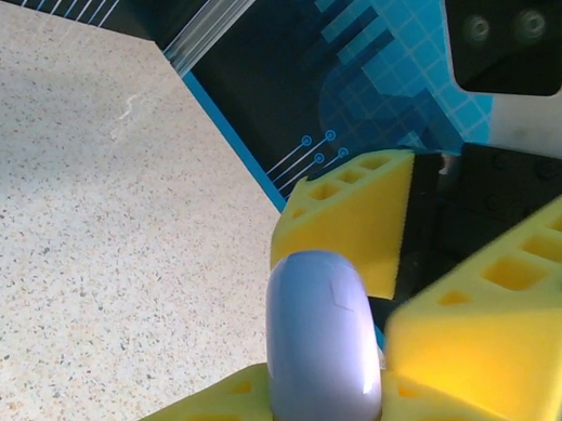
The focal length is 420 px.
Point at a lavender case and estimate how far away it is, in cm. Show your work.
Pixel: (322, 382)
Edges: (270, 378), (380, 368)
Span in pixels = sqrt((380 - 270)^2 + (378 - 368)^2) = 110 px
Physical span ≈ 1.9 cm
Depth = focal length * physical span / span in pixels = 420 * 1.9 / 110 = 7.3 cm
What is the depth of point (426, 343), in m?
0.085
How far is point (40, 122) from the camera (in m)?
0.396
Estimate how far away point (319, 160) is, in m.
0.723
